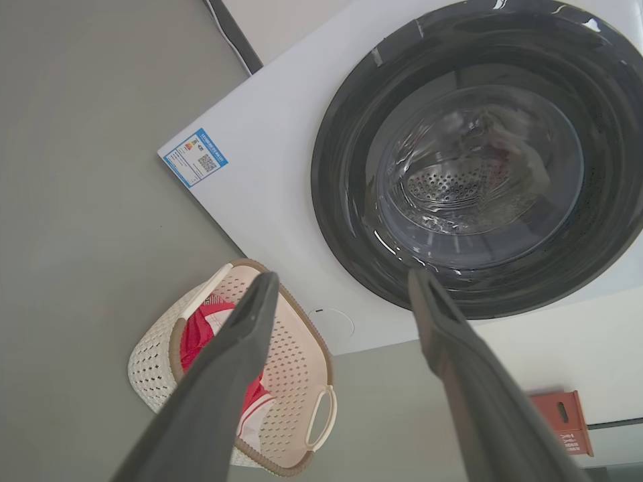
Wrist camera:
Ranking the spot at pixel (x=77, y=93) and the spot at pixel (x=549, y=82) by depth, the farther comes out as the spot at pixel (x=77, y=93).
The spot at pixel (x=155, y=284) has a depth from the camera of 56.2 cm.
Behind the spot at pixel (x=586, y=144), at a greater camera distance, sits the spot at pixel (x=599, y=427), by 143.3 cm.
